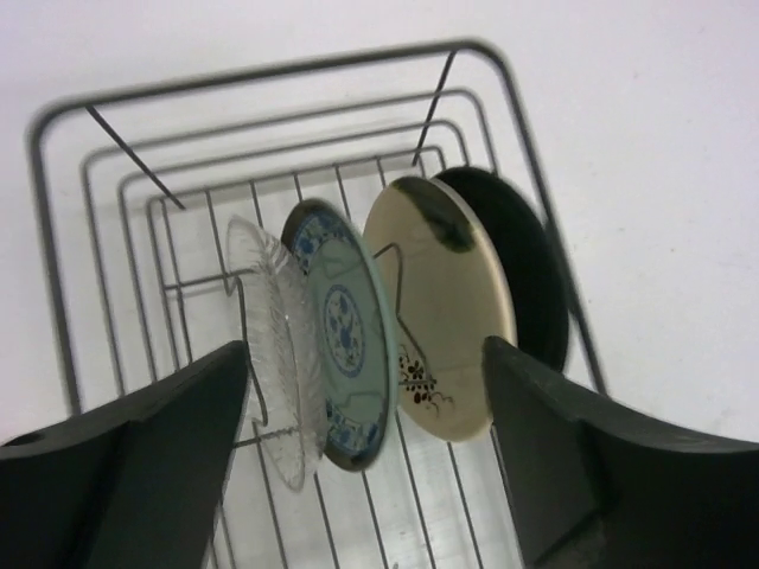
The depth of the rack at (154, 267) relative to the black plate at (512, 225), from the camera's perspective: farther.
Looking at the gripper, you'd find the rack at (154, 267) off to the left in this shot.
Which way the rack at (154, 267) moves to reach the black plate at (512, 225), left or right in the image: right.
